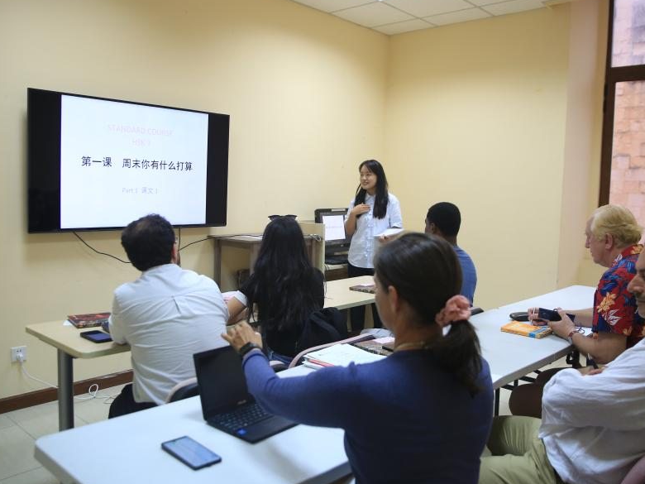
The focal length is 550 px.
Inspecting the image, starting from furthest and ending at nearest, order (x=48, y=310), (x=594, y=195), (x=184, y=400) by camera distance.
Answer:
(x=594, y=195)
(x=48, y=310)
(x=184, y=400)

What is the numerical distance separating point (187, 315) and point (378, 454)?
3.73ft

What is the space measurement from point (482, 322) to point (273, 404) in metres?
1.78

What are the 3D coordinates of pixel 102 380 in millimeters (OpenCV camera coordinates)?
(-1444, 908, 3672)

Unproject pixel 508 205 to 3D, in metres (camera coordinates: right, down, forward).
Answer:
(1.70, -0.33, 4.98)

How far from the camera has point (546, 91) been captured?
15.4ft

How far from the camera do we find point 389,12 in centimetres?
489

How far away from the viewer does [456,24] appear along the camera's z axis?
5183mm

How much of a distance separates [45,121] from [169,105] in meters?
0.88

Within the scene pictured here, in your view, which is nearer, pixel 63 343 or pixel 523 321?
pixel 63 343

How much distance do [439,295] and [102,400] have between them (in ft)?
9.74

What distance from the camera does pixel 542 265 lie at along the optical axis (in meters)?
4.79

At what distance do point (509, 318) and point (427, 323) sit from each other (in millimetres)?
1831

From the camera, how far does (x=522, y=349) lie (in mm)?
2292

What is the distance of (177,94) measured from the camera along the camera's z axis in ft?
12.9

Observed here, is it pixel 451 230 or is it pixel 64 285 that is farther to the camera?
pixel 64 285

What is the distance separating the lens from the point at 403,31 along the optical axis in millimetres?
5524

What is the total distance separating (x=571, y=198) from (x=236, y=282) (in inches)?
117

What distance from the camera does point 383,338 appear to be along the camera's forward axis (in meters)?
2.23

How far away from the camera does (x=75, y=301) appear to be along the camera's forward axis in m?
3.55

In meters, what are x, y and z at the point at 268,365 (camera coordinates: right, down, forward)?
(-0.14, 0.31, 1.39)

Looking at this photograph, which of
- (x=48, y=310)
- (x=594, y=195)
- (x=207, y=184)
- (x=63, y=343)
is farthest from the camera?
(x=594, y=195)
